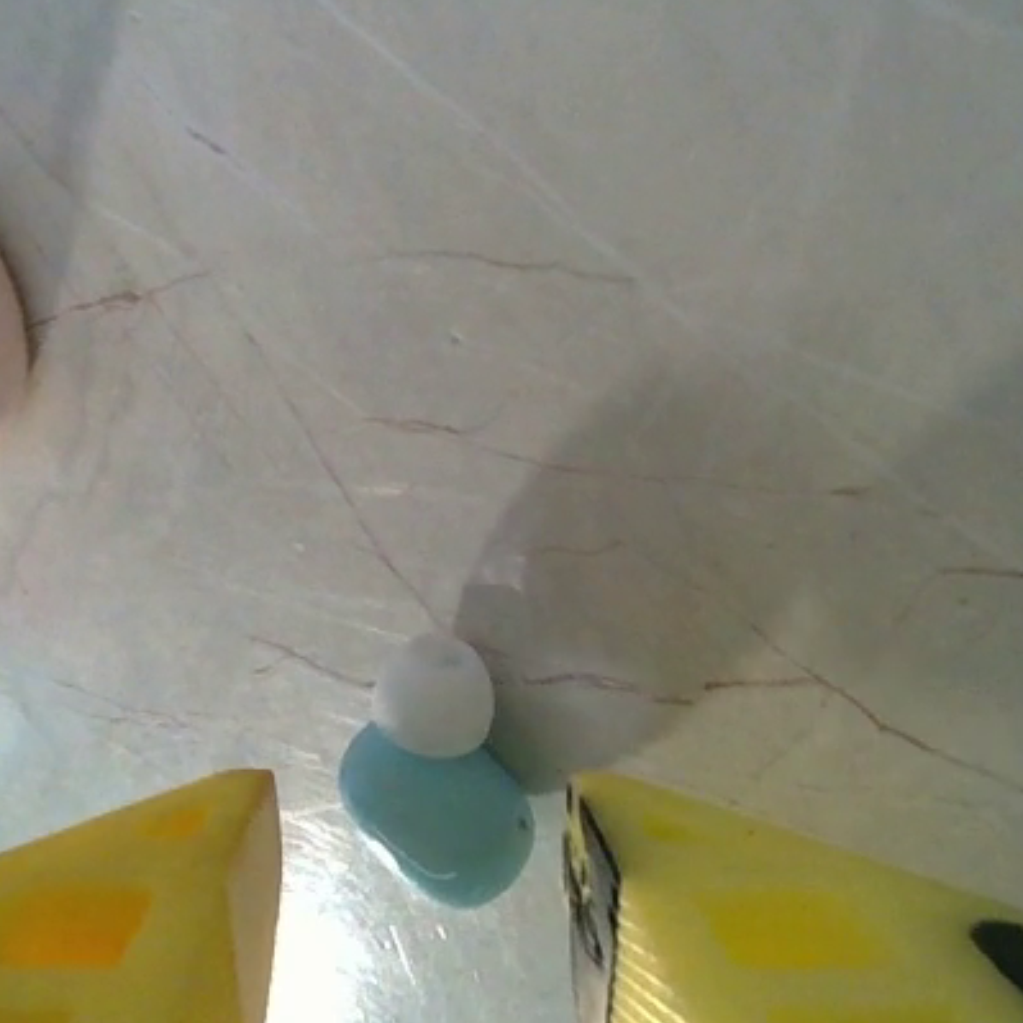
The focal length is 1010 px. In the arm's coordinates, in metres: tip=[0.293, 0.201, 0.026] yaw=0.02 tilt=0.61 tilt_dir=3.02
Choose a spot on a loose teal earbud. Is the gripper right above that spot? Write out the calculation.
Loose teal earbud: pixel (439, 814)
Going straight down, the gripper lands at: (483, 760)
Gap right in the picture: about -0.002 m
Gap up in the picture: about -0.005 m
Picture right, in the arm's axes = (cos(yaw), sin(yaw)) = (cos(0.02), sin(0.02)) = (1.000, 0.020)
Picture up, in the arm's axes = (-sin(yaw), cos(yaw)) = (-0.020, 1.000)
Move = gap right * picture right + gap up * picture up = -0.002 * (1.000, 0.020) + (-0.005) * (-0.020, 1.000) = (-0.002, -0.005) m
New position = tip + move = (0.293, 0.201) + (-0.002, -0.005) = (0.291, 0.196) m
Distance to move = sqrt((-0.002)^2 + (-0.005)^2) = 0.005 m
Lined up (within 0.02 m)? 0.005 < 0.02, so yes
